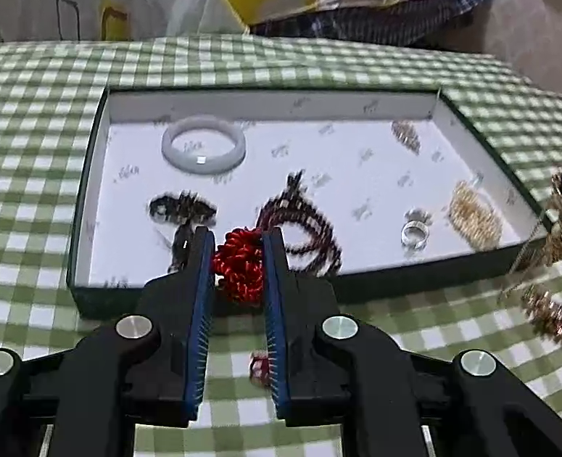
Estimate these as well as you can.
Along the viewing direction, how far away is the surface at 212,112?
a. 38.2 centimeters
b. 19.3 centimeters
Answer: a. 38.2 centimeters
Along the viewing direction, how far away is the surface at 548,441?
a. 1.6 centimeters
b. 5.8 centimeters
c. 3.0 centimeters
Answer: b. 5.8 centimeters
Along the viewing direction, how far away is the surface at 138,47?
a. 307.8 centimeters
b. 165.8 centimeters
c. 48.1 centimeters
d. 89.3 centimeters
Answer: c. 48.1 centimeters
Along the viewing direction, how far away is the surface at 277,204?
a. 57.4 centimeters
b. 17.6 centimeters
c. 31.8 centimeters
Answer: c. 31.8 centimeters
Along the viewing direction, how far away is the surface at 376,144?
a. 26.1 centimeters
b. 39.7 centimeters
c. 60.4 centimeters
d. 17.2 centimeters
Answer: b. 39.7 centimeters
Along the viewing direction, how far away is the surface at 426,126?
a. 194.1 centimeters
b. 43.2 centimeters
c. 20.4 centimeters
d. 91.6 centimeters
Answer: b. 43.2 centimeters
